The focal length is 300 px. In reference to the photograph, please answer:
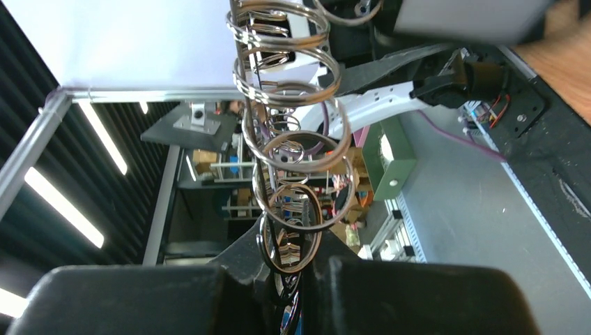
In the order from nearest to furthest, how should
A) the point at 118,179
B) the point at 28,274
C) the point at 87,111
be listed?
the point at 28,274
the point at 87,111
the point at 118,179

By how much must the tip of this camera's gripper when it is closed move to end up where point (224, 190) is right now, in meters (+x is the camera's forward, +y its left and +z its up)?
(4.315, 1.004, -0.343)

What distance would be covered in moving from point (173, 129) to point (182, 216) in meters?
3.656

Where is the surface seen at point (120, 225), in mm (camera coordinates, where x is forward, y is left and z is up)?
(3420, 1976, -680)

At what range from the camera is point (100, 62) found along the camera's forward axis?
0.723m

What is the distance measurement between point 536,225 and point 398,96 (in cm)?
27.2

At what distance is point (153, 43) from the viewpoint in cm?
69.0

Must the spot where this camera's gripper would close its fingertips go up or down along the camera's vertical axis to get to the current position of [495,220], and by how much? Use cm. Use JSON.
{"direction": "down", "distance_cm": 7.4}

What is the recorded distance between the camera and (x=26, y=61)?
2.204 metres

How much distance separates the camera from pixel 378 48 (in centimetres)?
25.4

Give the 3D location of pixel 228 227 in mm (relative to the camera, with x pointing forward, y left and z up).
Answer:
(4259, 905, -881)

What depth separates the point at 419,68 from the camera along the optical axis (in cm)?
23.9

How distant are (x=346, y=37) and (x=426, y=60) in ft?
0.244

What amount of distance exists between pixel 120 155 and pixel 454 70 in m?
3.671

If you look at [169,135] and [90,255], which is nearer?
[169,135]

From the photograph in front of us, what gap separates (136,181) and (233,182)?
1.293 m

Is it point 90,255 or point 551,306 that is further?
point 90,255

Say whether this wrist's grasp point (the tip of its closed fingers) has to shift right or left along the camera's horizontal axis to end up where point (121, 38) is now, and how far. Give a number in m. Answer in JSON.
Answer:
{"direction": "left", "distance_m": 0.386}

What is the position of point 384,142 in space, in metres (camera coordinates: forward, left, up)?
(0.919, -0.282, 0.071)

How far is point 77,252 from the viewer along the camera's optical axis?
8.618 feet

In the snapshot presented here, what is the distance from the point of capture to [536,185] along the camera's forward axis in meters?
0.422

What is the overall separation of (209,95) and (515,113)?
2.185ft

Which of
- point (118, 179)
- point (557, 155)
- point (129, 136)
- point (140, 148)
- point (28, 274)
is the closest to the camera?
point (557, 155)

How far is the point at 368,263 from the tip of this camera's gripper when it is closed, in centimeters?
11.6

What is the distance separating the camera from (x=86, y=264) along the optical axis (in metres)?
2.751

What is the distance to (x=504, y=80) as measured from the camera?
1.506 feet

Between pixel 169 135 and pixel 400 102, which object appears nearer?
pixel 400 102
